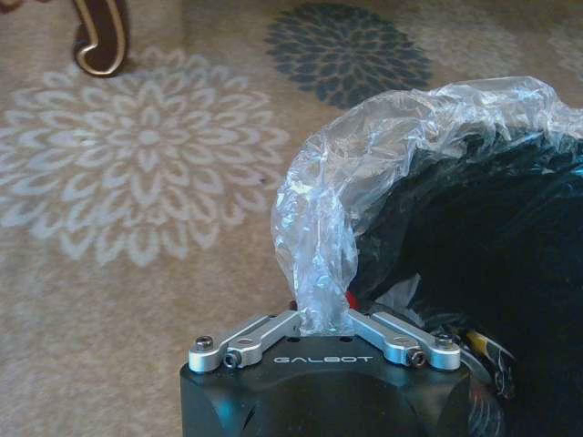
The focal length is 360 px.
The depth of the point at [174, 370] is 16.5 inches.
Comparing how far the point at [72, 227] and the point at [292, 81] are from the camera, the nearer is the point at [72, 227].
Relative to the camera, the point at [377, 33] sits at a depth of 33.3 inches.
